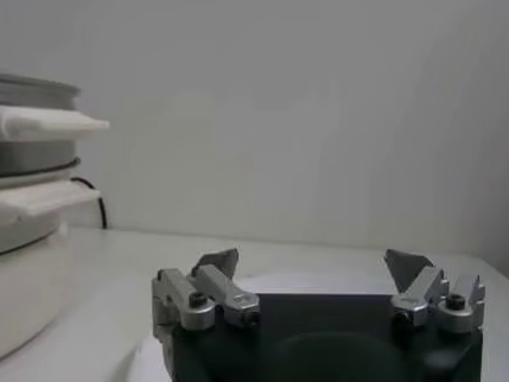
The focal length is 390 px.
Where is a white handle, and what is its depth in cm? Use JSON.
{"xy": [7, 123], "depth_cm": 26.4}
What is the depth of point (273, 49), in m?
0.619
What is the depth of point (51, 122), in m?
0.283
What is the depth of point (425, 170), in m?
0.644
